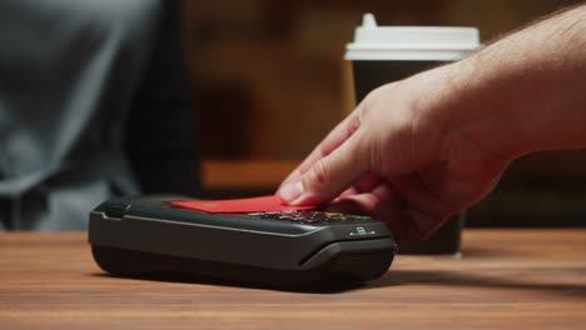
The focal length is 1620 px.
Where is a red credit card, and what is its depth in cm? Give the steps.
Position in the image: (239, 205)
Edge pixels: (170, 203), (317, 206)
Apparent span = √((317 - 170)² + (206 - 203)²) = 147 px
Real span ≈ 8.4 cm
Distance = focal length × real span / apparent span = 1620 × 8.4 / 147 = 92.6 cm
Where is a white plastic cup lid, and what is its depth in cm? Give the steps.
Position in the image: (411, 41)
Edge pixels: (348, 44), (478, 43)
Apparent span = √((478 - 348)² + (44 - 43)²) = 130 px
Real span ≈ 8.3 cm
Distance = focal length × real span / apparent span = 1620 × 8.3 / 130 = 103.4 cm
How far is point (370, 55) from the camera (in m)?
1.028
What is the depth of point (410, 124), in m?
0.945
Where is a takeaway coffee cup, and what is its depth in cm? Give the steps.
Position in the image: (401, 64)
Edge pixels: (398, 26), (438, 251)
Apparent span = √((438 - 398)² + (251 - 26)²) = 229 px
Real span ≈ 14.6 cm
Distance = focal length × real span / apparent span = 1620 × 14.6 / 229 = 103.3 cm
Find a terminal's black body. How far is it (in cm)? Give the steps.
Position in the image: (237, 244)
Edge pixels: (89, 234), (392, 254)
Apparent span = √((392 - 89)² + (254 - 234)²) = 304 px
Real span ≈ 16.4 cm
Distance = focal length × real span / apparent span = 1620 × 16.4 / 304 = 87.4 cm
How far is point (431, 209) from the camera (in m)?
1.017
